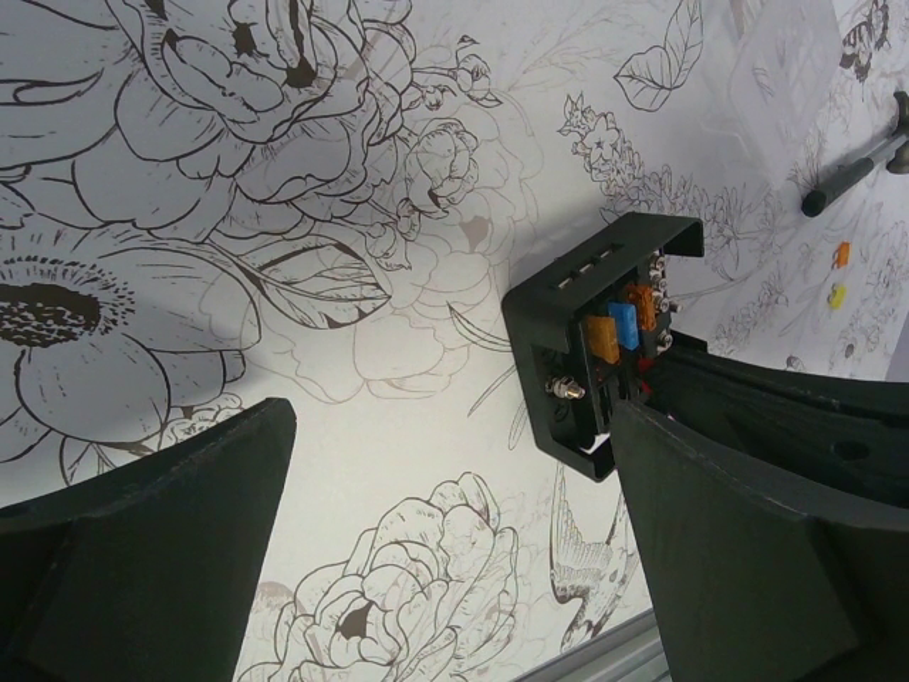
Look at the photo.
how far ahead along the gripper direction is the yellow fuse at (601,327)
(A) 0.055 m (B) 0.025 m
-> (A) 0.055 m
Which side of the fingers is the orange fuse at (639,294) on, and how far over?
(A) right 0.078 m (B) left 0.078 m
-> (A) right 0.078 m
How deep is the small hammer relative to the fingertips, in the gripper's pointing direction?
(A) 0.279 m (B) 0.146 m (C) 0.040 m (D) 0.076 m
-> (A) 0.279 m
The yellow fuse at (601,327) on the left side of the tool?
(A) No (B) Yes
-> (A) No
How much do the fingers need to go left or right to get in line with the small hammer?
(A) left 0.314 m (B) right 0.314 m
-> (B) right 0.314 m
How far does the hand have to reach forward to get level with the orange fuse at (639,294)?
(A) 0.045 m (B) 0.071 m
-> (B) 0.071 m
